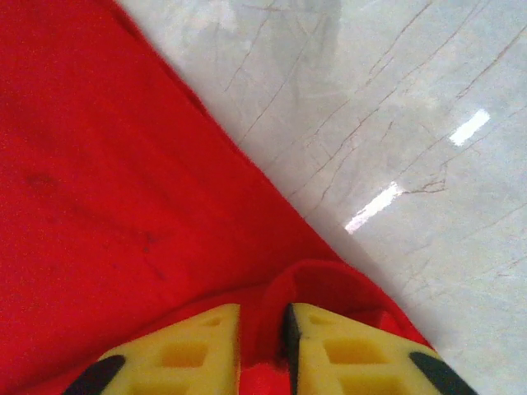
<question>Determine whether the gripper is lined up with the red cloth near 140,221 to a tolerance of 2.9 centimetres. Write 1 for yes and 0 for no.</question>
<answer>0</answer>
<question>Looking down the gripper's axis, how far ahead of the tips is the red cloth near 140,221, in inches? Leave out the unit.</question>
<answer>1.6</answer>
